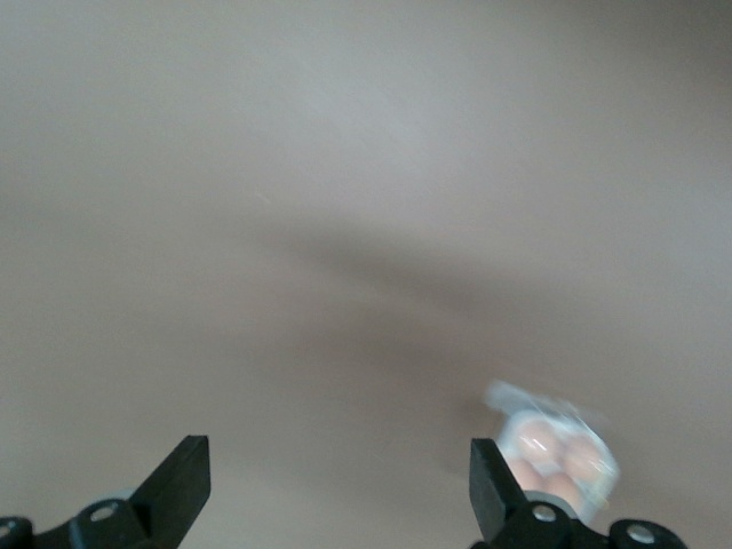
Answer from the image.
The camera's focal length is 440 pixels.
Q1. How far back from the lens is the box at (555, 452)?
A1. 43.8 cm

Q2. The box at (555, 452) — left of the gripper or not? (Y/N)
A2. N

Q3. What is the vertical displacement of the box at (555, 452) from the gripper axis in the gripper frame?
A3. down 13.3 cm

